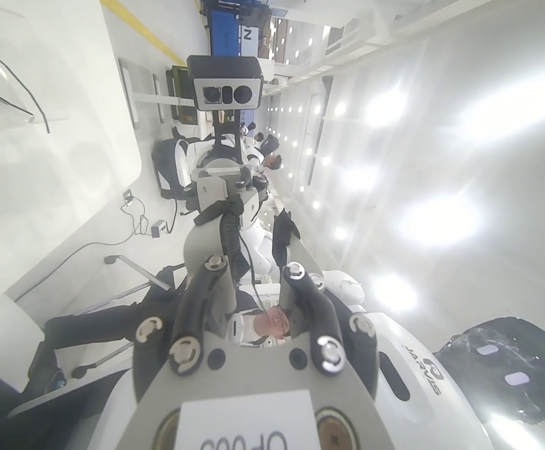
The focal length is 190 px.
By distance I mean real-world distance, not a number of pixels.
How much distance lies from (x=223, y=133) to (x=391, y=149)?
17.266 feet

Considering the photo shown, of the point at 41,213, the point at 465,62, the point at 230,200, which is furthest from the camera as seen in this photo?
the point at 465,62

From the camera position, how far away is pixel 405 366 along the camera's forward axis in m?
0.328

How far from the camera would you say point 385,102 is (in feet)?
13.781

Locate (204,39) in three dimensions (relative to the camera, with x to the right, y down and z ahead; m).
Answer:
(-1.379, -4.369, 4.523)

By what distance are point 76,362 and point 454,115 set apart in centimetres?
575.1

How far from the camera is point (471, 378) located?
40.5 cm

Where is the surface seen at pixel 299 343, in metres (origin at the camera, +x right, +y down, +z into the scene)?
(0.013, 0.041, 0.065)

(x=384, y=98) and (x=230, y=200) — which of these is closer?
(x=230, y=200)

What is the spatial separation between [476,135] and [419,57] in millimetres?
1883

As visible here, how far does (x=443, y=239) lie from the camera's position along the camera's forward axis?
3.591 meters

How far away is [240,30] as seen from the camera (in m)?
4.585

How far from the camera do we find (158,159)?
81.14 inches

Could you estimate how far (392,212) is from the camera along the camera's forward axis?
432.2 cm

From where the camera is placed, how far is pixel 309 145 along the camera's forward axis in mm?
6101

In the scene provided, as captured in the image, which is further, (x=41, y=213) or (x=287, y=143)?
(x=287, y=143)

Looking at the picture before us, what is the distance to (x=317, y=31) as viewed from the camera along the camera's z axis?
4945 millimetres

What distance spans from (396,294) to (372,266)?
2.434ft

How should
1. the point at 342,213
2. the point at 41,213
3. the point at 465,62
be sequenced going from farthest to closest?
the point at 342,213
the point at 465,62
the point at 41,213

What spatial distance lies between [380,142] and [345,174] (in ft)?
3.469

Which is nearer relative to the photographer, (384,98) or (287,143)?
(384,98)

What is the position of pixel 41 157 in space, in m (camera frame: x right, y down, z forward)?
(-0.293, -0.088, 0.252)

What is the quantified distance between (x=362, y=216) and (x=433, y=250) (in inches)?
61.83
